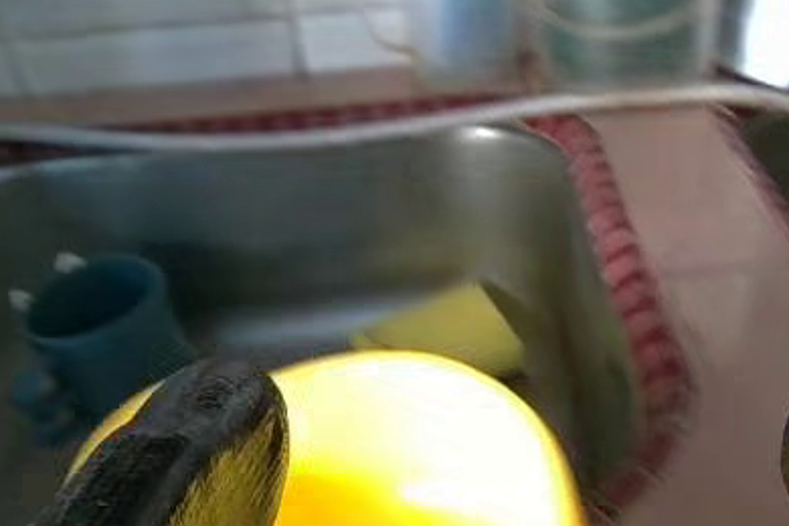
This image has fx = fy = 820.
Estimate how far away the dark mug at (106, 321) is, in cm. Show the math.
True size ≈ 9.9 cm
Edges: (14, 383), (164, 283)
Apparent size = √((164 - 14)² + (383 - 283)²) = 180 px
Distance = focal length × true size / apparent size = 820 × 9.9 / 180 = 45.1 cm
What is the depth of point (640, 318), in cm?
31.7
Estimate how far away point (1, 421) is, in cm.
50.3
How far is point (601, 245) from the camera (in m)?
0.367
